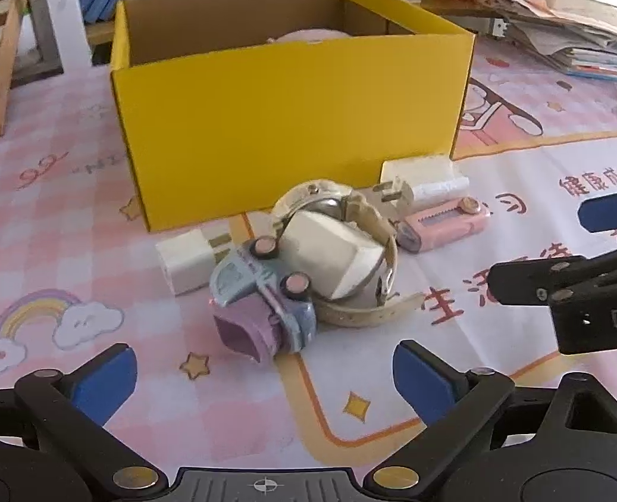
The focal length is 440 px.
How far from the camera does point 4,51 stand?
0.388m

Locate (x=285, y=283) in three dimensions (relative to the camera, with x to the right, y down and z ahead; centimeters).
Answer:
(-1.0, 1.5, 20.4)

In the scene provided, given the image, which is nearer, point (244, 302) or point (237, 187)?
point (244, 302)

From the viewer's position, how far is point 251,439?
0.191m

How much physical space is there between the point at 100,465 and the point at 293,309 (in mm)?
144

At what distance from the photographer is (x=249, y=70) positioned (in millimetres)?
230

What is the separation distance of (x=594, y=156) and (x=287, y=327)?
38.8 centimetres

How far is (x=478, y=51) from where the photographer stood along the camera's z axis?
0.590 m

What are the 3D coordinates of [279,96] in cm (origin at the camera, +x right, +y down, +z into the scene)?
(-1.6, -9.0, 24.8)

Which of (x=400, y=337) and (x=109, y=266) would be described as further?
(x=109, y=266)

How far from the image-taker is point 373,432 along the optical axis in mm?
196

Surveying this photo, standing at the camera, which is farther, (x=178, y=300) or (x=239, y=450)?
(x=178, y=300)

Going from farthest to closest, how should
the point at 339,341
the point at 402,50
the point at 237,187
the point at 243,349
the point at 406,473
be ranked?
the point at 237,187 > the point at 402,50 > the point at 339,341 > the point at 243,349 > the point at 406,473

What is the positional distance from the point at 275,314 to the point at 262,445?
61mm

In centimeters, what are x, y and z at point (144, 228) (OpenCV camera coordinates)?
(-11.1, -1.5, 28.9)

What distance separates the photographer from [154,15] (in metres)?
0.362

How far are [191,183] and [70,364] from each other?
132mm

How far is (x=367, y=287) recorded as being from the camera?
0.777 ft

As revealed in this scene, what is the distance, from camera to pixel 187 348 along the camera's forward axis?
225 millimetres

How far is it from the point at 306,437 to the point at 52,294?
17.7cm

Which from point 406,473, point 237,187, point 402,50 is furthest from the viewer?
point 237,187

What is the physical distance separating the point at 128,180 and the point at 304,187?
0.528ft

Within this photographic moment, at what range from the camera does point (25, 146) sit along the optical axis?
368 mm
